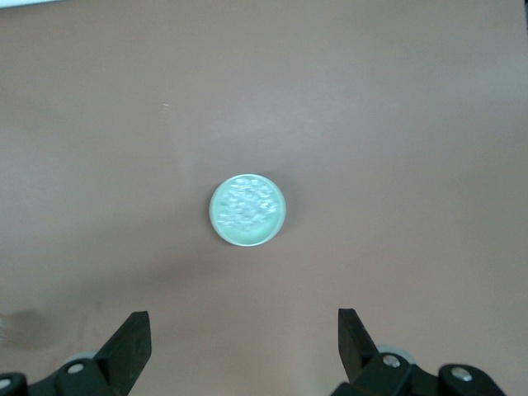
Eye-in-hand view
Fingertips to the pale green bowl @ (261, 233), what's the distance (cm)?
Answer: 45
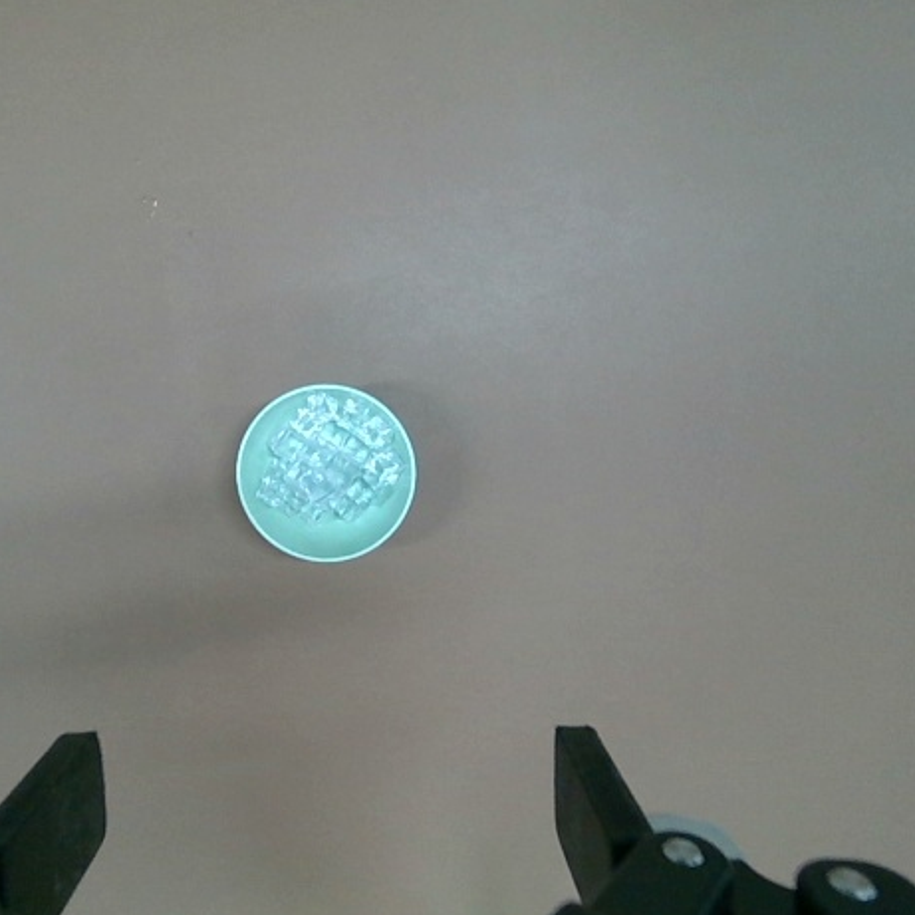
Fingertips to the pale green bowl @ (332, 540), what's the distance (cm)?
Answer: 44
